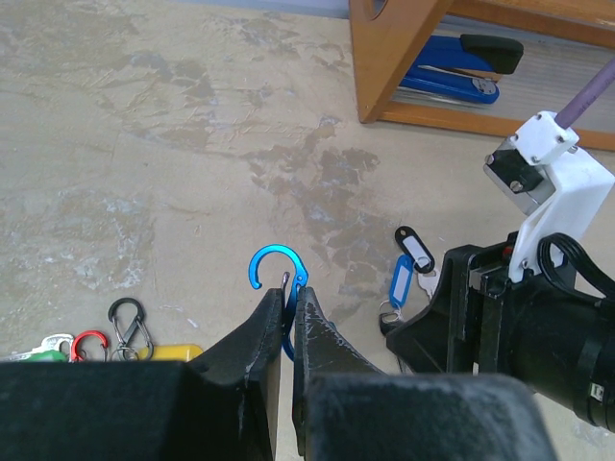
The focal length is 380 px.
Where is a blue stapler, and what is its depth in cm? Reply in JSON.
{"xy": [432, 74], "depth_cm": 39.4}
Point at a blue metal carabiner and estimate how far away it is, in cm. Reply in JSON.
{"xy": [289, 312], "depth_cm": 11.8}
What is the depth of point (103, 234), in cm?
28.6
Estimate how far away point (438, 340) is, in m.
0.239
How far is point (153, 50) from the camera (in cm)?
35.2
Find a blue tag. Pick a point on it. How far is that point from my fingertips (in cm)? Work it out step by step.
Where the fingertips would meet: pixel (291, 296), depth ~ 14.8 cm
Blue tag: pixel (402, 276), depth ~ 32.9 cm
Forward = object depth - fingertip depth = 32.9 - 14.8 = 18.1 cm
Right of the fingertips ~ 8.7 cm
Down from the fingertips ~ 1.2 cm
Distance = sqrt(forward**2 + right**2 + down**2) = sqrt(18.1**2 + 8.7**2 + 1.2**2) = 20.1 cm
